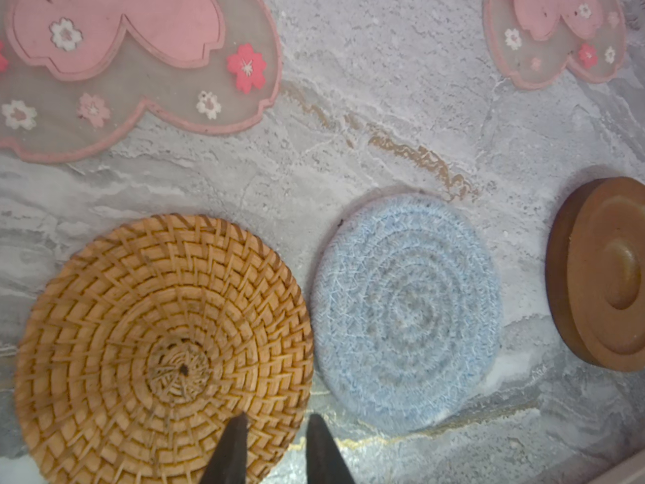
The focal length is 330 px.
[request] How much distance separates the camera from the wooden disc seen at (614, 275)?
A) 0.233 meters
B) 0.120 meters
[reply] A
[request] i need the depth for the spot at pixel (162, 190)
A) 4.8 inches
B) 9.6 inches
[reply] A
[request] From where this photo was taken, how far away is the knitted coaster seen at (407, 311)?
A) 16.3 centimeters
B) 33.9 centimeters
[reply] A
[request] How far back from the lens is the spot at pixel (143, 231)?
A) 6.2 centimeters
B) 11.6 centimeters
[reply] B
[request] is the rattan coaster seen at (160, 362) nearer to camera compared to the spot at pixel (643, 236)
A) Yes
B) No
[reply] A
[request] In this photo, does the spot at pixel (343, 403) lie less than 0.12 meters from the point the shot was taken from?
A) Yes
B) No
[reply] B
